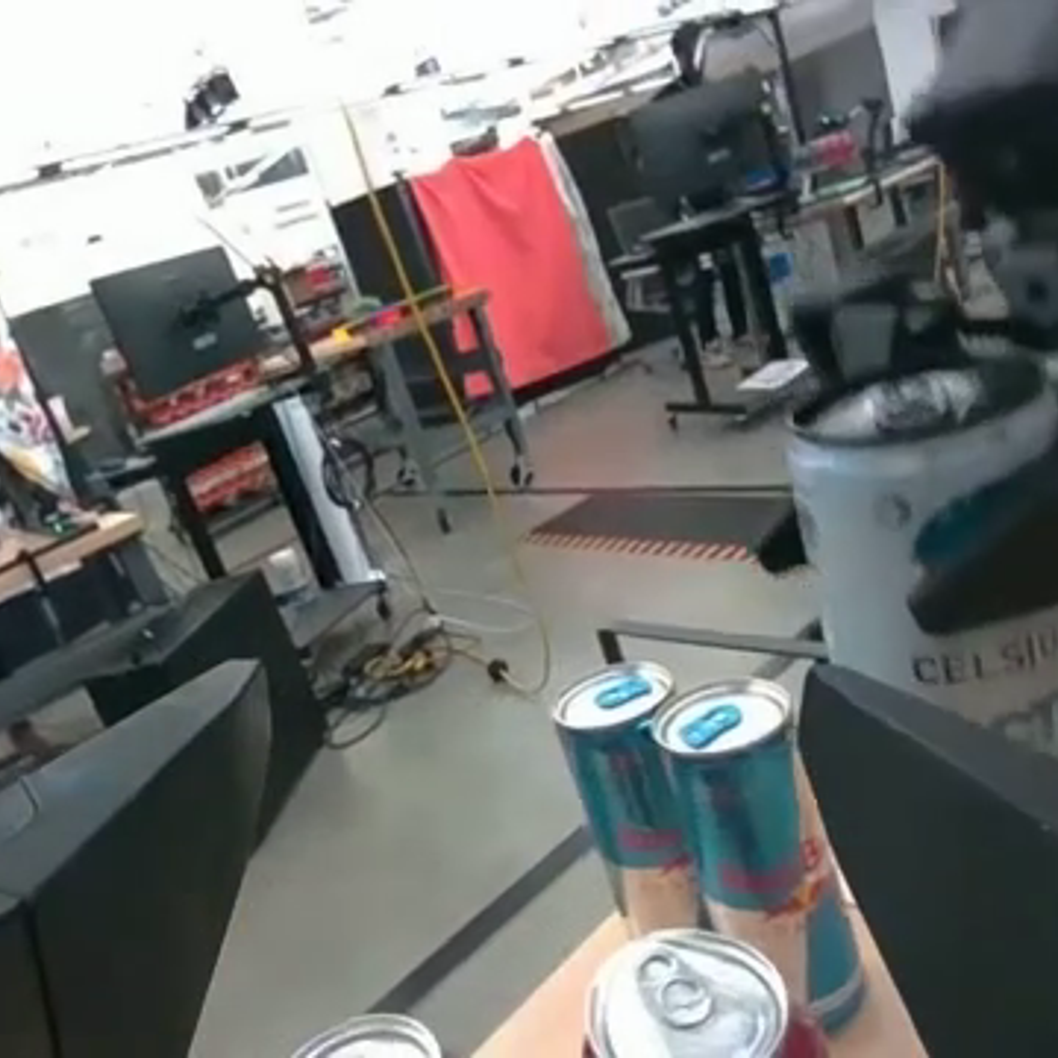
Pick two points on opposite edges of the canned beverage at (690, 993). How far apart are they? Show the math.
Real span ≈ 5.2 cm
Opposite edges: (589, 993), (789, 993)
Apparent span = 789 - 589 = 200 px
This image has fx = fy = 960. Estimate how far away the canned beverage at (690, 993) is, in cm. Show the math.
Depth = focal length × real span / apparent span = 960 × 5.2 / 200 = 25.0 cm
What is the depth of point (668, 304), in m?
4.387
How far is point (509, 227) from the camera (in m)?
5.284
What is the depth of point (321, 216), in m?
5.244
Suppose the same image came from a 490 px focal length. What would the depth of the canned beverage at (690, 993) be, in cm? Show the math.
Depth = focal length × real span / apparent span = 490 × 5.2 / 200 = 12.7 cm
